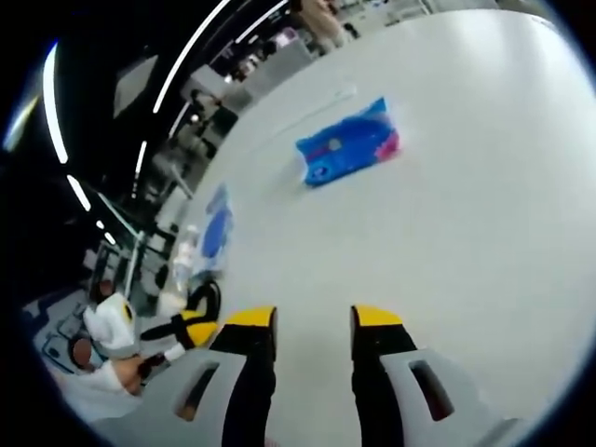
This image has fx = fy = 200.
[request] Find out if the blue plastic packet seen at [346, 146] is farther than 10 centimetres from the camera
[reply] yes
[request] Find out if the spot at pixel [426, 111] is farther than 8.2 centimetres from the camera
[reply] yes
[request] Find out if the spot at pixel [299, 134] is farther than 20 centimetres from the camera
[reply] yes
[request] Find out if the spot at pixel [232, 255] is farther than 10 centimetres from the camera
[reply] yes
[request] Find out if the spot at pixel [339, 219] is farther than 30 centimetres from the camera
[reply] no
[request] Find out if the spot at pixel [259, 256] is farther than 50 centimetres from the camera
[reply] no
[request] depth of the spot at pixel [147, 159]
Tell me briefly.
[reply] About 338 centimetres.
